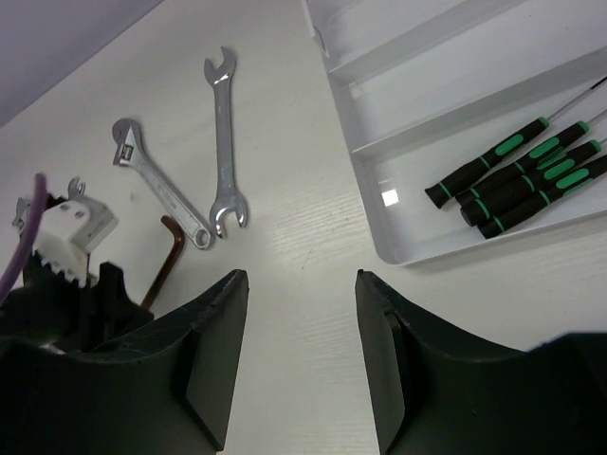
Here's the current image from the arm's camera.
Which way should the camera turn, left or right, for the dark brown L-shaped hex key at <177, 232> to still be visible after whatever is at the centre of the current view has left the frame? left
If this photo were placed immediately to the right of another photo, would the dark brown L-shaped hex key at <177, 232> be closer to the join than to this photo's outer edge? yes
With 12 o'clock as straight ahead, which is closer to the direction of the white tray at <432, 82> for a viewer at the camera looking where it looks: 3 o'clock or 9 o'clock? 3 o'clock
